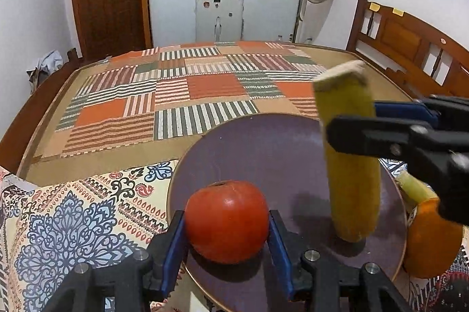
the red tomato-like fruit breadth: 42 millimetres.
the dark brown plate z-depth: 187 millimetres.
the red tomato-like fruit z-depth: 94 millimetres.
